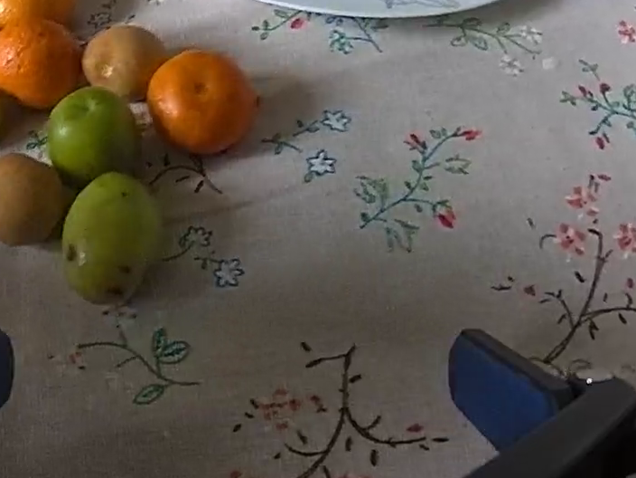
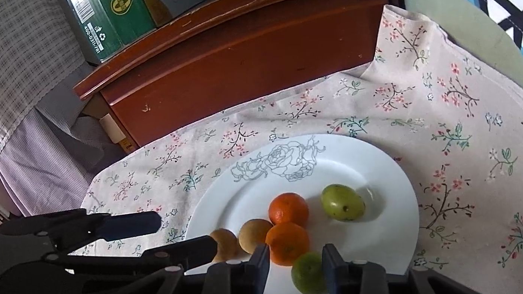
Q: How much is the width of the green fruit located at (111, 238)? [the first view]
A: 28 millimetres
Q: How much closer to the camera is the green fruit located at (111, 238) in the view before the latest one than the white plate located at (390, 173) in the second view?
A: 51 millimetres
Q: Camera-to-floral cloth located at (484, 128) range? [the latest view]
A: 200 millimetres
